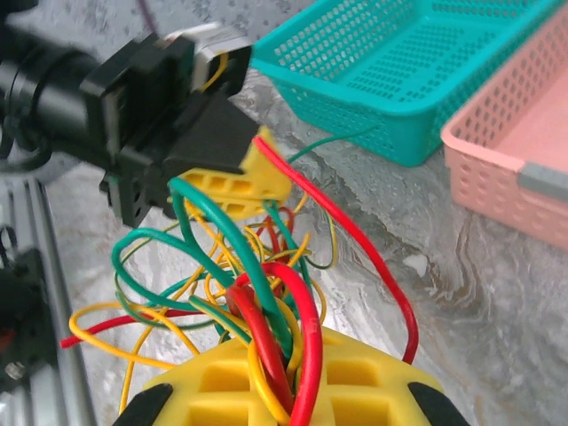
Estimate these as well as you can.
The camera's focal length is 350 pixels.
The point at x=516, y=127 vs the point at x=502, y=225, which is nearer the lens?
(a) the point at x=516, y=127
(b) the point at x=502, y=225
b

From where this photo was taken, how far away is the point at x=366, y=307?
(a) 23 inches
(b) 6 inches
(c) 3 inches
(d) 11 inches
d

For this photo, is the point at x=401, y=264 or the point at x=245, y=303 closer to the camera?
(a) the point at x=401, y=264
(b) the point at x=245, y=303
b

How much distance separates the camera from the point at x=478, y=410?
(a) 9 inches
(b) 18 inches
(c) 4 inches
a

